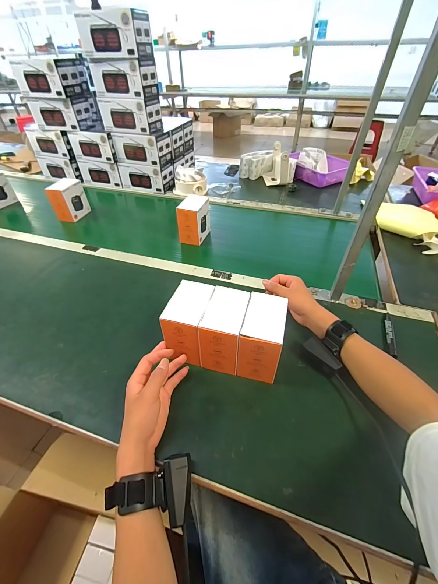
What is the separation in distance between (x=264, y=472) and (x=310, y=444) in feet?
0.252

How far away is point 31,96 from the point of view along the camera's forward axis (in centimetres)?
89.4

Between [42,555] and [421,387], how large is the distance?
3.700 feet

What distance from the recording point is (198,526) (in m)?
0.509

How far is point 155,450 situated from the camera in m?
0.352

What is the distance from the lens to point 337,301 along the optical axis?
1.872 ft

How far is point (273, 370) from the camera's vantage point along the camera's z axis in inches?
15.95

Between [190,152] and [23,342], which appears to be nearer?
[23,342]

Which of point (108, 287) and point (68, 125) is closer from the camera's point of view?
point (108, 287)

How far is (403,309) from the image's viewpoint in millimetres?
553

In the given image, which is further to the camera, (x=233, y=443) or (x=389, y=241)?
(x=389, y=241)

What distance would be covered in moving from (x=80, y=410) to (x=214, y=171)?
107.1 cm

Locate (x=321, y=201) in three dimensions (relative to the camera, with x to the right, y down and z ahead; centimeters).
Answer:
(41.5, -36.9, 104.1)

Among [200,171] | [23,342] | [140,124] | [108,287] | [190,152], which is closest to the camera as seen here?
[23,342]

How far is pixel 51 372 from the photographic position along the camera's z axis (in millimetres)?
453

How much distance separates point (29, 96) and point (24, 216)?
411mm

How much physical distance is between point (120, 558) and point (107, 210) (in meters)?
1.157

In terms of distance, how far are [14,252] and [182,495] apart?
75.6 cm

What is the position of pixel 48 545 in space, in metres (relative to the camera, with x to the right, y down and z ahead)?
(-0.520, 0.773, 0.782)

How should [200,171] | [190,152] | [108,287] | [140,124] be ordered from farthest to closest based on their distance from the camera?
[190,152] > [200,171] > [140,124] > [108,287]

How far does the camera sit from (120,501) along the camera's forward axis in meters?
0.289

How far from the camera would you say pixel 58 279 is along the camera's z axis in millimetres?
637

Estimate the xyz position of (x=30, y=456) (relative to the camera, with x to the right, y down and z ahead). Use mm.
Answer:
(-709, 617, 962)
